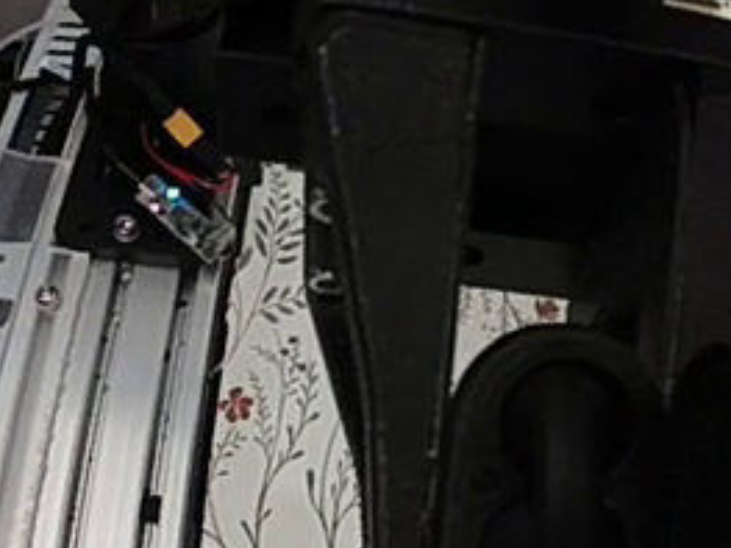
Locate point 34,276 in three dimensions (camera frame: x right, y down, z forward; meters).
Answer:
(-0.150, 0.001, 0.412)

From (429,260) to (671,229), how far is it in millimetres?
29

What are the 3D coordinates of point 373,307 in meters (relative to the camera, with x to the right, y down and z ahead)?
(0.001, 0.004, 0.106)

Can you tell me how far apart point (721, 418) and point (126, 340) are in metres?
0.34

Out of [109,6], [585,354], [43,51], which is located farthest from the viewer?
[43,51]

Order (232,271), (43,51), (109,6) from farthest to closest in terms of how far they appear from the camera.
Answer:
(43,51) > (232,271) > (109,6)

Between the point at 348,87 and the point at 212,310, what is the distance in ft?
1.03

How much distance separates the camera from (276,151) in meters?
0.16

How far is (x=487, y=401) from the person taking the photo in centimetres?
9.7

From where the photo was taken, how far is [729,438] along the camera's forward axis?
0.09m

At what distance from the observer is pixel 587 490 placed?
0.303 feet

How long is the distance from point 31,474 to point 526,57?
0.31 metres

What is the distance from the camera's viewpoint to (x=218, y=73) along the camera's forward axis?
0.14 meters

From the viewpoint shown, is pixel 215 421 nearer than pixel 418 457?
No

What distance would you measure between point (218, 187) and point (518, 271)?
0.31 meters

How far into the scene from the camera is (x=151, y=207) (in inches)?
16.46

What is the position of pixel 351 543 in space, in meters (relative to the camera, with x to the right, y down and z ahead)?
(-0.007, 0.106, 0.365)

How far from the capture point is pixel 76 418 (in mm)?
379

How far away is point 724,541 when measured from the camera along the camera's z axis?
8.1 centimetres

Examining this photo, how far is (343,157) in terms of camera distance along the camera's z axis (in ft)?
0.36

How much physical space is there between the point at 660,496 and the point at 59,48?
46.6 cm

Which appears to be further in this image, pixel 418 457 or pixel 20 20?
pixel 20 20

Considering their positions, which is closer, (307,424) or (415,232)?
(415,232)
